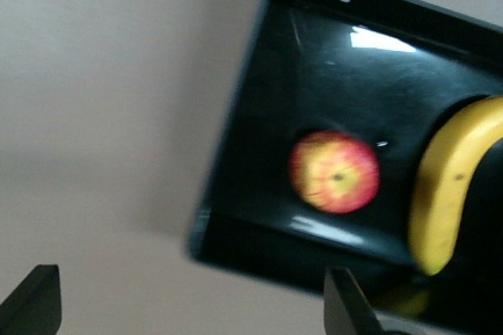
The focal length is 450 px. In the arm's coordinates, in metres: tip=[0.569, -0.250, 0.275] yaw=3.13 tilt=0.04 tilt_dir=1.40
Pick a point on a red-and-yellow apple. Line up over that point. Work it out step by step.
Red-and-yellow apple: pixel (334, 167)
Going straight down, the gripper lands at: (212, 146)
Error right in the image ≈ 0.103 m
Error up in the image ≈ -0.007 m
Image right, in the arm's axes = (cos(yaw), sin(yaw)) = (cos(3.13), sin(3.13)) = (-1.000, 0.012)
Image up, in the arm's axes = (-sin(yaw), cos(yaw)) = (-0.012, -1.000)
Move = error right × image right + error up × image up = 0.103 × (-1.000, 0.012) + (-0.007) × (-0.012, -1.000) = (-0.103, 0.008) m
Target = tip + move = (0.569, -0.250) + (-0.103, 0.008) = (0.466, -0.242) m
Length of the move = √((-0.103)² + 0.008²) = 0.103 m
Lined up to begin with (within 0.02 m)? 0.103 ≥ 0.02, so no
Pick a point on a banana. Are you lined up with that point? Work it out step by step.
Banana: pixel (454, 151)
Going straight down, the gripper lands at: (212, 146)
Error right in the image ≈ 0.219 m
Error up in the image ≈ -0.001 m
Image right, in the arm's axes = (cos(yaw), sin(yaw)) = (cos(3.13), sin(3.13)) = (-1.000, 0.012)
Image up, in the arm's axes = (-sin(yaw), cos(yaw)) = (-0.012, -1.000)
Move = error right × image right + error up × image up = 0.219 × (-1.000, 0.012) + (-0.001) × (-0.012, -1.000) = (-0.219, 0.004) m
Target = tip + move = (0.569, -0.250) + (-0.219, 0.004) = (0.350, -0.246) m
Length of the move = √((-0.219)² + 0.004²) = 0.219 m
Lined up (within 0.02 m)? 0.219 ≥ 0.02, so no
